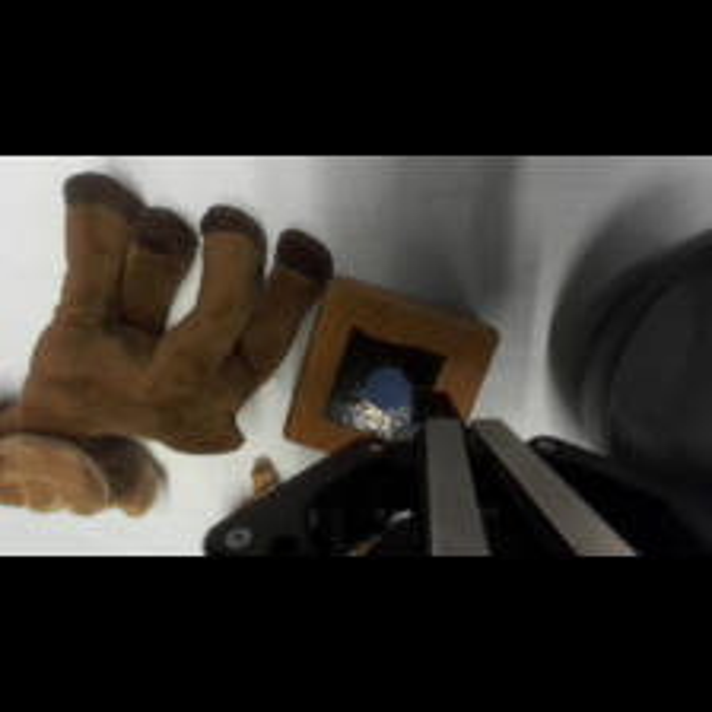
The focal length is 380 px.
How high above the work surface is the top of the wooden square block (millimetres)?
40mm.

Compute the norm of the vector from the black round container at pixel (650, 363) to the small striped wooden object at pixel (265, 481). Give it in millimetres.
245mm.

